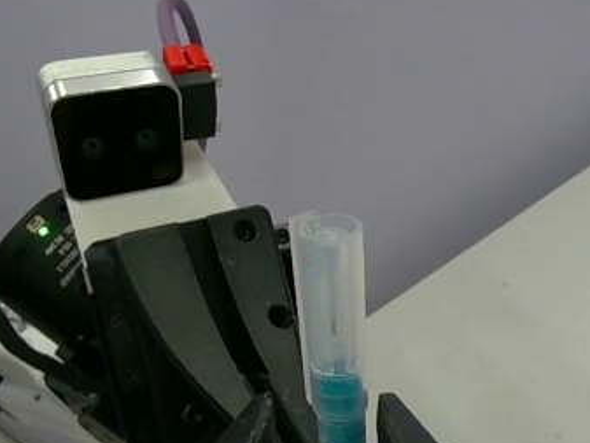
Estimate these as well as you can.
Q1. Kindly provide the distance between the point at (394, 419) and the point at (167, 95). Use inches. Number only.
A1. 5.7

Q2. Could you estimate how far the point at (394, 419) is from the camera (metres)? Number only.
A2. 0.121

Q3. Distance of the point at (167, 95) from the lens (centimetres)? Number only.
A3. 23.1

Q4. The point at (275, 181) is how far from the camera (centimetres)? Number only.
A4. 70.3

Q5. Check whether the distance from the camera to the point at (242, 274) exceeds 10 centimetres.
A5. yes

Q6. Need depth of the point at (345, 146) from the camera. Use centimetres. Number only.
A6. 71.0

